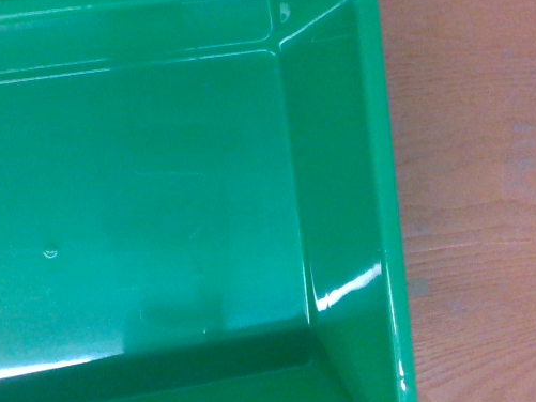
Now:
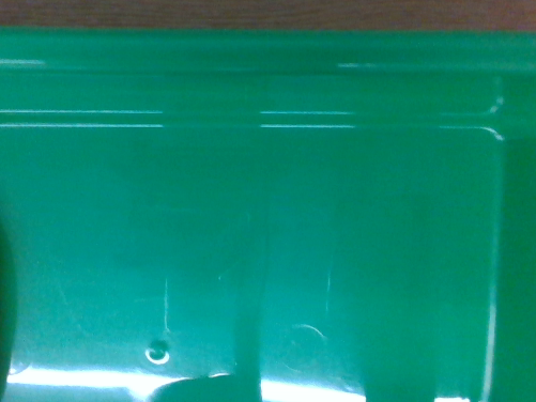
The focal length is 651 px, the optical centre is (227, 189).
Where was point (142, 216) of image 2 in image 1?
[23, 151]
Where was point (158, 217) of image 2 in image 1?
[35, 150]
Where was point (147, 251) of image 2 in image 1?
[31, 177]
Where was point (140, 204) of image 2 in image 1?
[20, 142]
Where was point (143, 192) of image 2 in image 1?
[21, 133]
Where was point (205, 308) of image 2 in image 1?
[83, 214]
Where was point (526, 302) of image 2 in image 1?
[307, 171]
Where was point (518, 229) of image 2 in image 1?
[296, 120]
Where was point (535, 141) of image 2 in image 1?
[292, 53]
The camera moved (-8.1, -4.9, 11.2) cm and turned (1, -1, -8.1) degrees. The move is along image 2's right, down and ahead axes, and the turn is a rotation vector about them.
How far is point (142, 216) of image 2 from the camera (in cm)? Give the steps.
Same point in image 1: (23, 151)
Lens distortion: small
Corrected for the turn = (23, 151) rotated by (-1, 1, 8.1) degrees = (42, 135)
Disparity in x = 42 - 142 = -100 px
Pixels from centre = 42 - 227 = -185 px
Depth = (focal length * move right - pixels from centre * move ahead) / disparity = (651 * (-8.1) - (-185) * 11.2) / (-100) = (-5273.1 - (-2072)) / (-100) = -3201.1 / (-100) = 32.0 cm
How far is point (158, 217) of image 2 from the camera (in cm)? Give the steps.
Same point in image 1: (35, 150)
Lens distortion: small
Corrected for the turn = (35, 150) rotated by (-1, 1, 8.1) degrees = (54, 136)
Disparity in x = 54 - 158 = -104 px
Pixels from centre = 54 - 227 = -173 px
Depth = (focal length * move right - pixels from centre * move ahead) / disparity = (651 * (-8.1) - (-173) * 11.2) / (-104) = (-5273.1 - (-1937.6)) / (-104) = -3335.5 / (-104) = 32.1 cm
